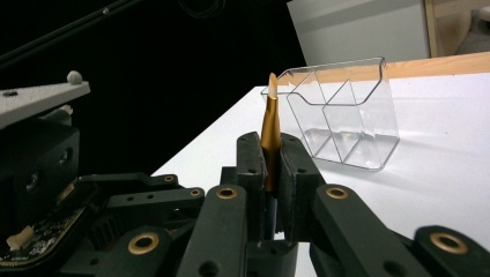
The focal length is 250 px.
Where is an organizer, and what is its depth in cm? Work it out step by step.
Location: (335, 134)
Opposite edges: (331, 63), (343, 163)
Size in pixels = sqrt((343 - 331)^2 + (163 - 63)^2) = 101 px
Physical size ≈ 11.4 cm
Distance = focal length * physical size / size in pixels = 250 * 11.4 / 101 = 28.2 cm
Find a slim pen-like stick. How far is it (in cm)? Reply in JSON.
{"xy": [271, 129], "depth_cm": 9.9}
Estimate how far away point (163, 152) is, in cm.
119.4
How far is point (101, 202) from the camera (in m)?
0.129
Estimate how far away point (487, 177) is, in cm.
20.7
